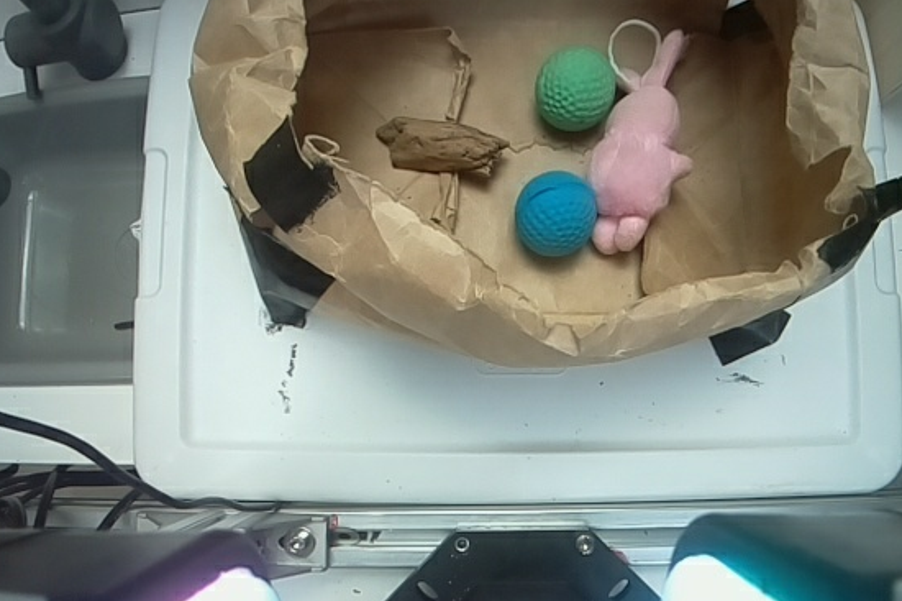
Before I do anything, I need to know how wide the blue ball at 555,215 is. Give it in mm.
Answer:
about 39 mm
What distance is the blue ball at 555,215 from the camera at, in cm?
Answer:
about 25.7 cm
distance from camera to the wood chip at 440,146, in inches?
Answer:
about 10.9 in
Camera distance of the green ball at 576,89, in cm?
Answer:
about 26.2 cm
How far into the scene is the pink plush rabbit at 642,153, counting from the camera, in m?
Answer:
about 0.250 m
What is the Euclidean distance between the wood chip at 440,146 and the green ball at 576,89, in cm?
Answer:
about 7.3 cm
